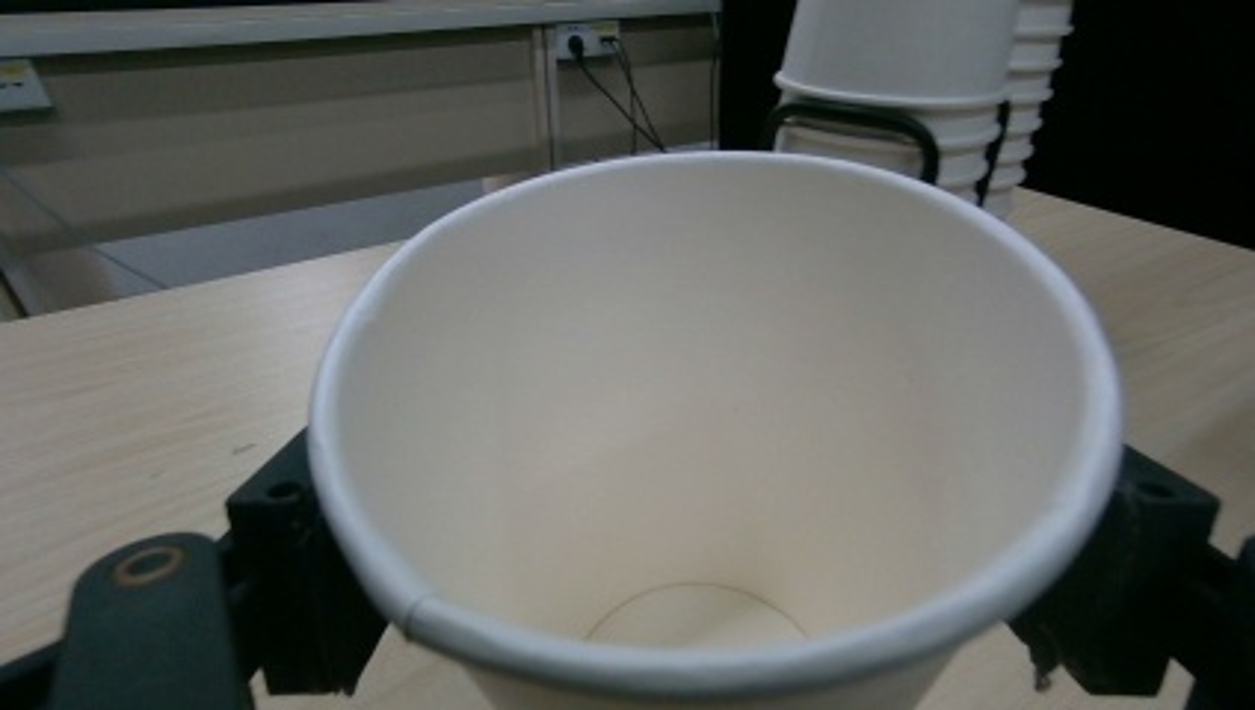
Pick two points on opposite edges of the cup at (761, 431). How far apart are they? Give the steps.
True span ≈ 8.3 cm
Edge pixels: (309, 431), (1120, 431)
Span in pixels = 1120 − 309 = 811 px
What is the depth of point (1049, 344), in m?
0.074
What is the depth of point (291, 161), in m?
1.464
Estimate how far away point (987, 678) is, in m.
0.185
